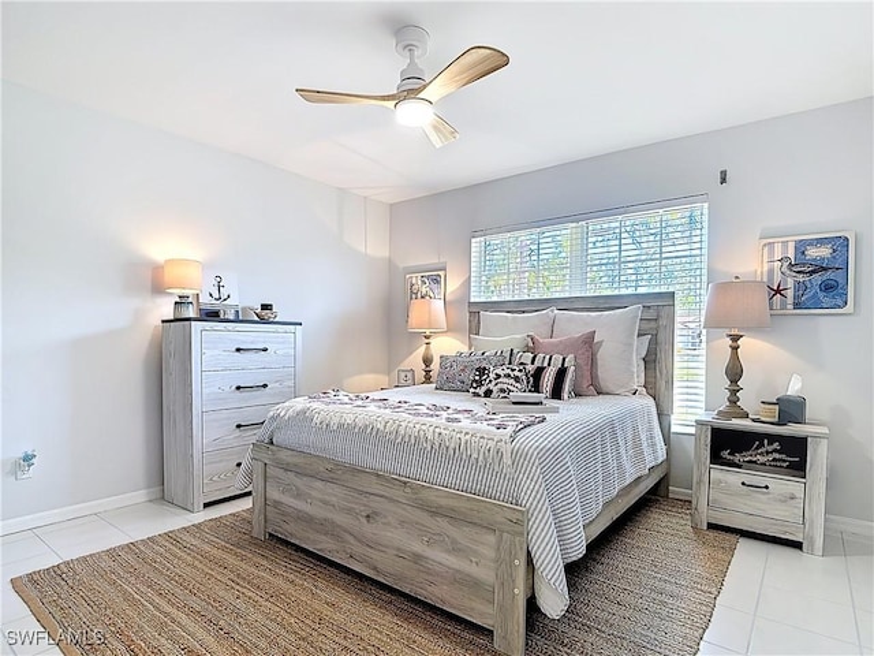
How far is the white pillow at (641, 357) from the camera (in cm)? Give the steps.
Opposite edges: (645, 334), (638, 386)
Physical size ~ 35.8 cm
Size in the image = sqrt((645 - 638)**2 + (386 - 334)**2) = 52 px
Focal length ~ 490 px
Distance = focal length * physical size / size in the image = 490 * 35.8 / 52 = 337.3 cm
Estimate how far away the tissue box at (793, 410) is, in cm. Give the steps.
Opposite edges: (778, 409), (806, 409)
Physical size ~ 15.1 cm
Size in the image = 806 - 778 = 28 px
Distance = focal length * physical size / size in the image = 490 * 15.1 / 28 = 264.2 cm
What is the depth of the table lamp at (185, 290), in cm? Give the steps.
Opposite edges: (182, 258), (182, 319)
Physical size ~ 39.2 cm
Size in the image = 319 - 258 = 61 px
Distance = focal length * physical size / size in the image = 490 * 39.2 / 61 = 314.9 cm
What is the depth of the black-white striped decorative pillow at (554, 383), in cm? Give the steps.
Opposite edges: (531, 383), (573, 383)
Physical size ~ 25.2 cm
Size in the image = 573 - 531 = 42 px
Distance = focal length * physical size / size in the image = 490 * 25.2 / 42 = 294.0 cm
